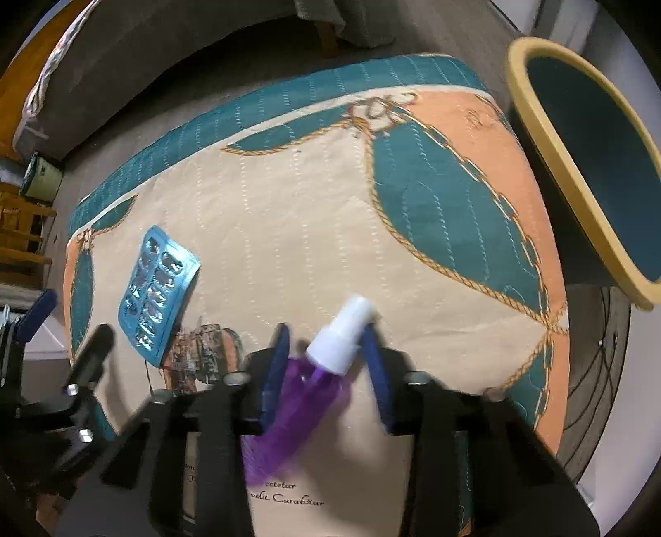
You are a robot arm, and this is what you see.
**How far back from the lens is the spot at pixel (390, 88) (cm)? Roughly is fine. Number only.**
13

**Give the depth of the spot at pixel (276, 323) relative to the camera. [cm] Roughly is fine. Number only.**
14

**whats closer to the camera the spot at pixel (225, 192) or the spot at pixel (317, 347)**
spot at pixel (317, 347)

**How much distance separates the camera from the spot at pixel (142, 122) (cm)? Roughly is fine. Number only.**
56

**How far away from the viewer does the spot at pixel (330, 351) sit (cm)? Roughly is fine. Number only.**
11

